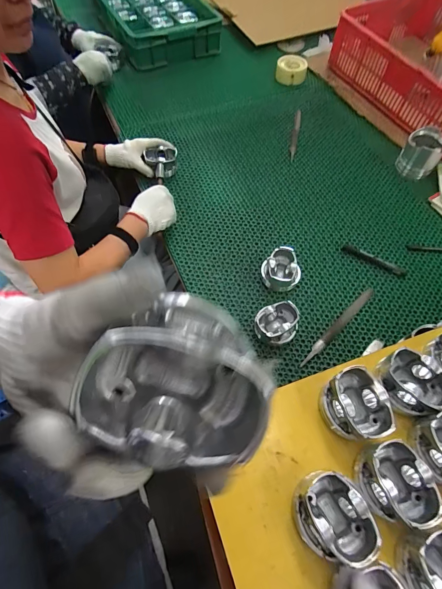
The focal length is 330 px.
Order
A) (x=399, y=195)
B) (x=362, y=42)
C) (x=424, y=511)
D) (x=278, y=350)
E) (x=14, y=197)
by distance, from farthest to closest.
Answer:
1. (x=362, y=42)
2. (x=399, y=195)
3. (x=278, y=350)
4. (x=14, y=197)
5. (x=424, y=511)

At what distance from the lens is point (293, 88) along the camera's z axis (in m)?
1.043

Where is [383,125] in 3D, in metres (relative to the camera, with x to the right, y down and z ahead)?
(0.465, -0.483, 0.939)

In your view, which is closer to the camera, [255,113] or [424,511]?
[424,511]

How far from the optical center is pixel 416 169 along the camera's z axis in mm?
827

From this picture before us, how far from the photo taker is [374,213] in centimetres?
79.8

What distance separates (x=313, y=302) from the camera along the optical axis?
0.681 meters

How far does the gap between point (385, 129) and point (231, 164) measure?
0.462 m

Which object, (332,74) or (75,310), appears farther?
(332,74)

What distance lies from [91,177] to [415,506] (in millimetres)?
812

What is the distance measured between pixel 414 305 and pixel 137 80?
104.3 cm

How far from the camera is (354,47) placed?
38.99 inches

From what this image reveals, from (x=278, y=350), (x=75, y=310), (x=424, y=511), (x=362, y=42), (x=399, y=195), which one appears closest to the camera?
(x=75, y=310)

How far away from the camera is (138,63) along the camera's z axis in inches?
41.25

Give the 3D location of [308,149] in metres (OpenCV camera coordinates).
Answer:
(0.240, -0.397, 0.901)

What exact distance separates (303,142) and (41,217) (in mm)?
711

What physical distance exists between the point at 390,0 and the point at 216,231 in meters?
0.953

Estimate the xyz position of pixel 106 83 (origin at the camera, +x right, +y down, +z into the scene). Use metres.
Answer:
(-0.326, -0.602, 0.937)

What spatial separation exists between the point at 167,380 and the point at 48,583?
0.556 feet

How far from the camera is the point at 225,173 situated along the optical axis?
85.2 cm

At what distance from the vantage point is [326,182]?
84.4 cm

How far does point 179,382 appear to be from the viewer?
0.174m

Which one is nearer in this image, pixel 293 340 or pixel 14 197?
pixel 14 197
